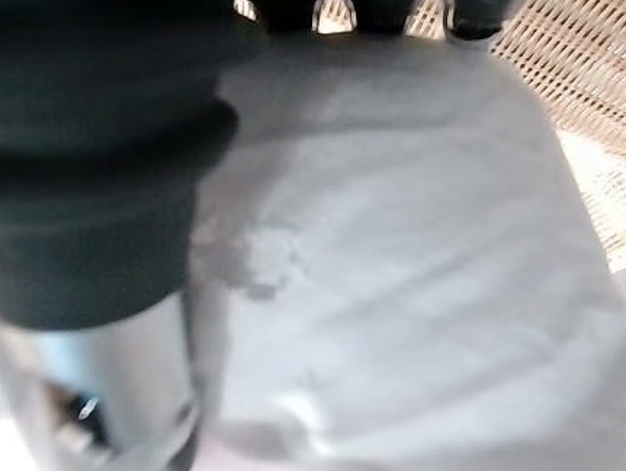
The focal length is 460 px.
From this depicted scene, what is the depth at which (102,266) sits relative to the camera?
0.065 m

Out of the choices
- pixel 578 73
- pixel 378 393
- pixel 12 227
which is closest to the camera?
pixel 12 227

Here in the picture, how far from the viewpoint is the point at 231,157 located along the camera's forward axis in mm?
94

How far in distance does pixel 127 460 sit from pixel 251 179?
57 millimetres

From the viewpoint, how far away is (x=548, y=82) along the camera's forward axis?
301mm

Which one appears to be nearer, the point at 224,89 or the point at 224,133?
the point at 224,133

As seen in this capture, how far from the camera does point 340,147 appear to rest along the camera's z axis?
3.54 inches

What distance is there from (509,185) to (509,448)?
0.052 meters

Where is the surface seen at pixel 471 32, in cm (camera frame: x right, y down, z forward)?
(3.3, -4.2, 9.9)

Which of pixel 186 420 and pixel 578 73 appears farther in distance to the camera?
pixel 578 73

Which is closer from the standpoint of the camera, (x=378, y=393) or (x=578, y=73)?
(x=378, y=393)

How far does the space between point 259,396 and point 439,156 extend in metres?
0.059

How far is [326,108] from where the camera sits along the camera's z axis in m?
0.091

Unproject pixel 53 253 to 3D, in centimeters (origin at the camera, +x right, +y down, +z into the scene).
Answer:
(-3.5, 0.3, 6.2)

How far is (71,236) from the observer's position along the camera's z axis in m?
0.061

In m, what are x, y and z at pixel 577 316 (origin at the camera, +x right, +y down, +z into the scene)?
(0.055, 0.017, 0.095)

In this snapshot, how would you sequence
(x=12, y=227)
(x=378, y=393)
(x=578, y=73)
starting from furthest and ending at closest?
(x=578, y=73)
(x=378, y=393)
(x=12, y=227)

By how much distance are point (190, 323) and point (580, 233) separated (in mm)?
87

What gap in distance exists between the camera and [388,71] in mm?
94

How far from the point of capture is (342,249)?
8.7 centimetres

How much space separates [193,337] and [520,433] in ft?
0.216

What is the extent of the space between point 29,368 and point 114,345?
14 millimetres

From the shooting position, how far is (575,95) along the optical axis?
0.302 m
